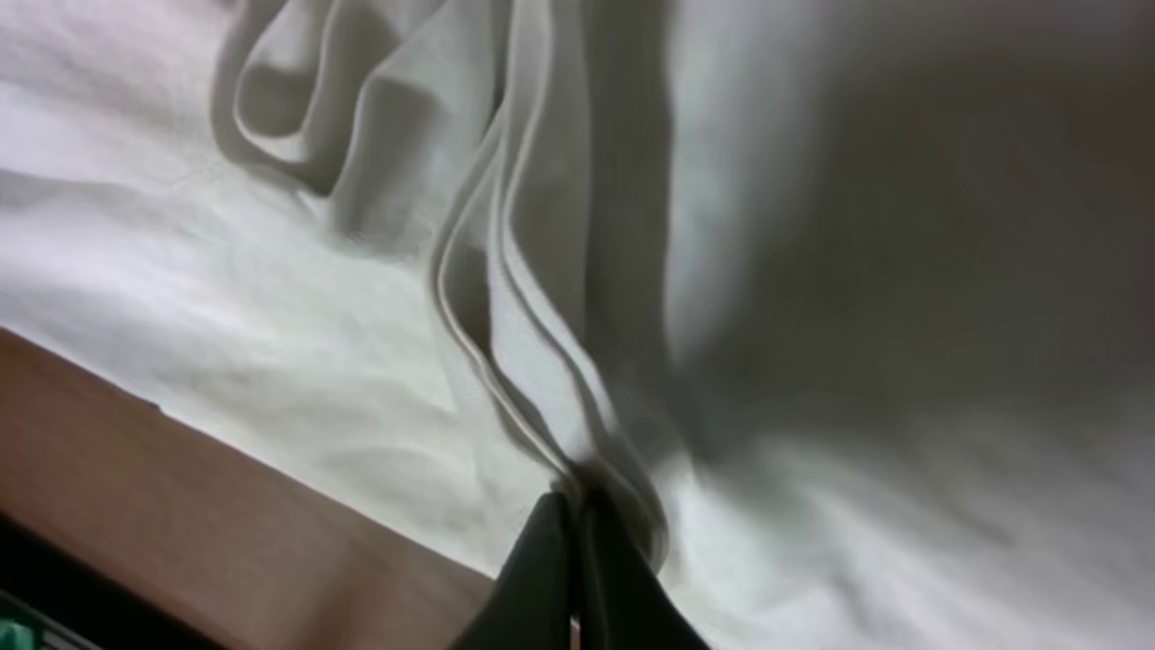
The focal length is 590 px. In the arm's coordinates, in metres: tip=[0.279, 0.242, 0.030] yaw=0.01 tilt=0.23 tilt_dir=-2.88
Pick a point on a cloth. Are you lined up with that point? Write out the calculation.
Cloth: at (699, 253)
Spot straight below the gripper: (610, 406)
Error right in the image ~ 0.015 m
Error up in the image ~ 0.037 m
Image right, in the arm's axes = (cos(yaw), sin(yaw)) = (cos(0.01), sin(0.01)) = (1.000, 0.010)
Image up, in the arm's axes = (-sin(yaw), cos(yaw)) = (-0.010, 1.000)
Move = error right * image right + error up * image up = 0.015 * (1.000, 0.010) + 0.037 * (-0.010, 1.000) = (0.015, 0.037) m
Goal = tip + move = (0.279, 0.242) + (0.015, 0.037) = (0.294, 0.279) m
Distance to move = sqrt(0.015**2 + 0.037**2) = 0.040 m
Lined up (within 0.02 m)? 0.040 >= 0.02, so no
